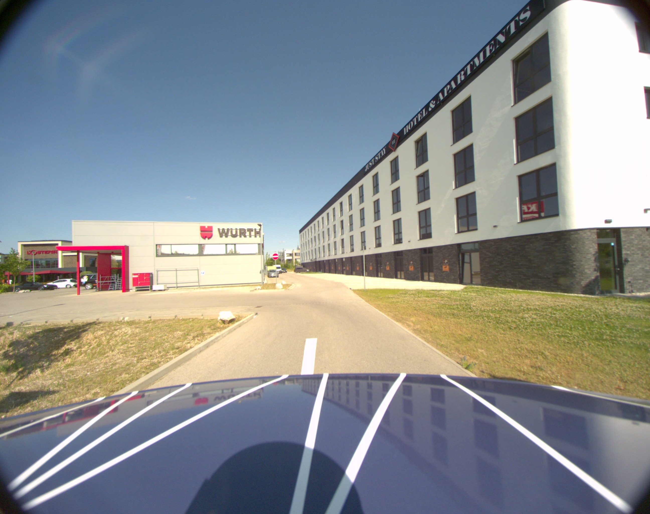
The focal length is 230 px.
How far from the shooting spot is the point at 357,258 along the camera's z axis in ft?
108

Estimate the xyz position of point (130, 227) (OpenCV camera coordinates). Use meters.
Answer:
(-18.66, -3.04, 21.68)

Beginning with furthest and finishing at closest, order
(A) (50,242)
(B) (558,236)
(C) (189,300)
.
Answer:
1. (A) (50,242)
2. (C) (189,300)
3. (B) (558,236)

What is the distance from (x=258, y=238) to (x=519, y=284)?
866 inches

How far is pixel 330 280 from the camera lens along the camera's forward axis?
2658cm

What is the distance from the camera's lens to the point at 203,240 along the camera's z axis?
76.6 ft

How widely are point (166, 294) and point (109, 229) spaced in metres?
9.15

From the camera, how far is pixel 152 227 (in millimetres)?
22194

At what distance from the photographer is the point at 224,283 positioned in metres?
23.7

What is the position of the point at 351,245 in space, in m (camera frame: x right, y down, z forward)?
(3.96, -2.25, 35.55)

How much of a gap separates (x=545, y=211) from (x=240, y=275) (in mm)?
24129

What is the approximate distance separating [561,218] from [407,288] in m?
8.51

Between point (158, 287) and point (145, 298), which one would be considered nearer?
point (145, 298)

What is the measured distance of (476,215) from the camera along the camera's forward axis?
48.3ft

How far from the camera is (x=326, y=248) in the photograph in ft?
163

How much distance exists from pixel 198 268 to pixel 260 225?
8.35 metres

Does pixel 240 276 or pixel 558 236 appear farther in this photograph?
pixel 240 276

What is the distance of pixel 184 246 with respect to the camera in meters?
23.0

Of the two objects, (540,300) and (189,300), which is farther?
(189,300)

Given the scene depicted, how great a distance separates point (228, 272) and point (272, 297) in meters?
11.1

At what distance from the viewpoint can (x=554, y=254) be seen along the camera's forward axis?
10.7m

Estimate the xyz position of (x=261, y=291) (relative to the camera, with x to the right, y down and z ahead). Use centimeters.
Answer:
(-502, 245, 1759)

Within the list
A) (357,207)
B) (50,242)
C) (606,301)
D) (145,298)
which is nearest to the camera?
(606,301)
